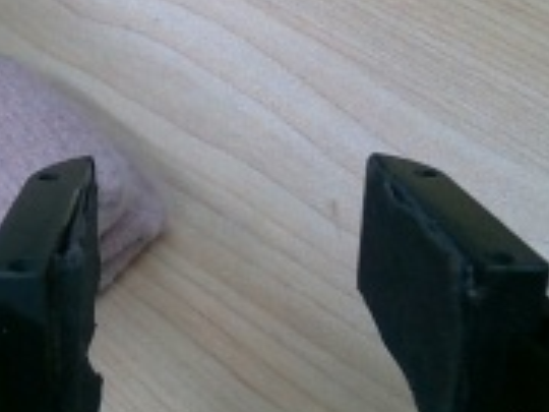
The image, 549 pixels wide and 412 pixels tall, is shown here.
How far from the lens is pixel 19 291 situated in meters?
0.067

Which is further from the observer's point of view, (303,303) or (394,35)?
(394,35)

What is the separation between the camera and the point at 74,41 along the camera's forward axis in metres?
0.187

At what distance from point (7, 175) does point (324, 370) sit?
3.33 inches

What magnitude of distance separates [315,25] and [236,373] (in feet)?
0.319

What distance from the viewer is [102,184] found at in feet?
0.468

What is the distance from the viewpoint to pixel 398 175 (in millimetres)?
95

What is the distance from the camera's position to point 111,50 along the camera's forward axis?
186 mm

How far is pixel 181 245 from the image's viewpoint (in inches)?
6.64

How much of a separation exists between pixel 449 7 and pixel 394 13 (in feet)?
0.049

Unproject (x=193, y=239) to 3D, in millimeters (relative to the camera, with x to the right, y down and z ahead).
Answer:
(-21, 8, 169)

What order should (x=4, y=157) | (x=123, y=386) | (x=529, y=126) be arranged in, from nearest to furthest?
1. (x=4, y=157)
2. (x=123, y=386)
3. (x=529, y=126)

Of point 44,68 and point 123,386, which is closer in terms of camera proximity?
point 123,386

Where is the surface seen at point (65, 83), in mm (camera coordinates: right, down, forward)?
(-60, -35, 183)

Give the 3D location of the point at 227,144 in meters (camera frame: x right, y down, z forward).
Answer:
(-0.013, -0.016, 0.177)

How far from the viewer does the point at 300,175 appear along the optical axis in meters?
0.175

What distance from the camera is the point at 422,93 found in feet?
0.599

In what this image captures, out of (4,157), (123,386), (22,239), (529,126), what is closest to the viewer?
(22,239)

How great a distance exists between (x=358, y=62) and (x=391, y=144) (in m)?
0.026

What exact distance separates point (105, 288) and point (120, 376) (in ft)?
0.072

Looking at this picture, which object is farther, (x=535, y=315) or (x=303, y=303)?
(x=303, y=303)

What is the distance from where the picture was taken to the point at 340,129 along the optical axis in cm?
17.9
